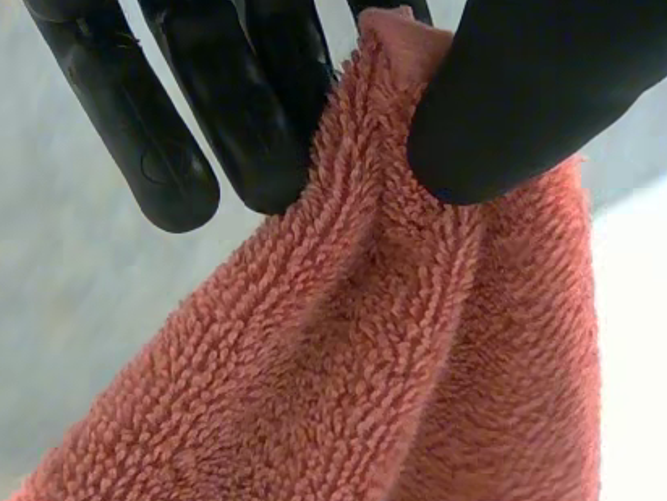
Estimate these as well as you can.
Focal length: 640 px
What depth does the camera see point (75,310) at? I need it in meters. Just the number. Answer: 0.542
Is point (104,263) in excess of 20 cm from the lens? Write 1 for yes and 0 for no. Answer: 1
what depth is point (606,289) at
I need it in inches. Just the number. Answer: 20.5
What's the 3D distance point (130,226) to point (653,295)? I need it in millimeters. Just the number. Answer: 426
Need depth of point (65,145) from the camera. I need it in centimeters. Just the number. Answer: 52.7
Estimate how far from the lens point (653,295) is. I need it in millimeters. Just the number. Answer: 474
